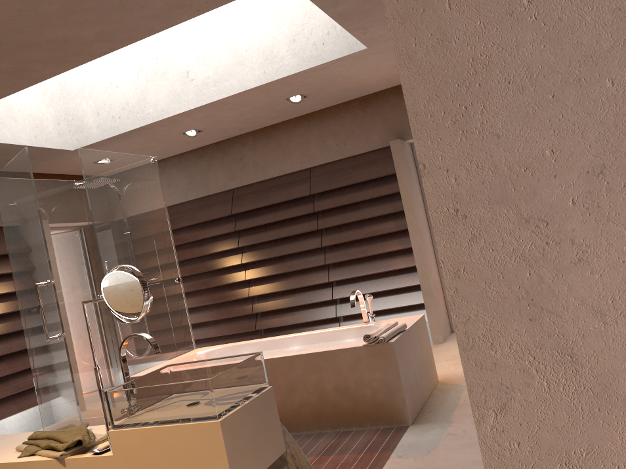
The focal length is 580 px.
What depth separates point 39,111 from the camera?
5149 mm

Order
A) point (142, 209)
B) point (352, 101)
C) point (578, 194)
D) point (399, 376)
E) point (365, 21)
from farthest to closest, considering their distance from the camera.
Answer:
1. point (352, 101)
2. point (142, 209)
3. point (365, 21)
4. point (399, 376)
5. point (578, 194)

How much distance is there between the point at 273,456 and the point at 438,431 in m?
1.55

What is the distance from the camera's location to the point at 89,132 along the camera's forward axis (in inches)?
210

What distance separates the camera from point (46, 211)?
16.3 feet

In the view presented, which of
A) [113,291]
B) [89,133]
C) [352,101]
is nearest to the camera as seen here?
[113,291]

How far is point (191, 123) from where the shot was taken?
536 centimetres

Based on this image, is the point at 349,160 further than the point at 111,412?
Yes

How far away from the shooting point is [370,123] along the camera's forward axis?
19.5 feet

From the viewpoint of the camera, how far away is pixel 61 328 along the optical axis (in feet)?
12.7

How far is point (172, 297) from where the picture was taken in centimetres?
486

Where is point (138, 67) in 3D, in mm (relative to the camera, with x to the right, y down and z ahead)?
(-1522, -1464, 5087)

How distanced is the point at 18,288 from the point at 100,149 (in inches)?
66.4

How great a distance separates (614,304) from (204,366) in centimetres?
152

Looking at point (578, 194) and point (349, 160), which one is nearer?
point (578, 194)

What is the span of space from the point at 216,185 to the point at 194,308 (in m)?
1.50

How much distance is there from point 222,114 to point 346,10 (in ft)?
6.68

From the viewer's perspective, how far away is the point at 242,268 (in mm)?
6596

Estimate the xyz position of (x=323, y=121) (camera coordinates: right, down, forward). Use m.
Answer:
(0.11, -1.19, 6.13)

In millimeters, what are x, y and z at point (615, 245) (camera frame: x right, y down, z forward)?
(466, 18, 900)

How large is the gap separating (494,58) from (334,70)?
152 inches

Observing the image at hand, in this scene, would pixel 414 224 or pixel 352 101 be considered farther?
pixel 352 101

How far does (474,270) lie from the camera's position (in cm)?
98
